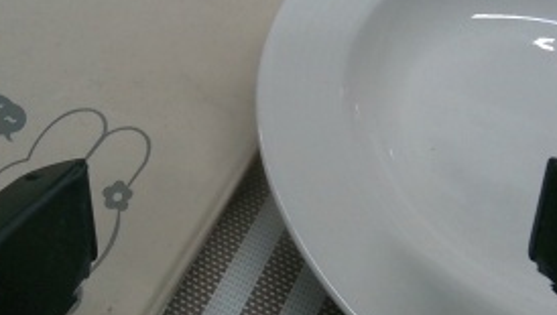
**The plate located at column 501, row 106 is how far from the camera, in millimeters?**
approx. 172 millimeters

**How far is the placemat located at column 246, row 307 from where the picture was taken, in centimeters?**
approx. 14.6 centimeters

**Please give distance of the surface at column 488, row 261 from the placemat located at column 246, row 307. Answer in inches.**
approx. 3.1 inches

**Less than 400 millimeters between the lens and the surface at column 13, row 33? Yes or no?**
yes

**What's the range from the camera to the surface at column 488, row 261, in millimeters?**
approx. 144 millimeters

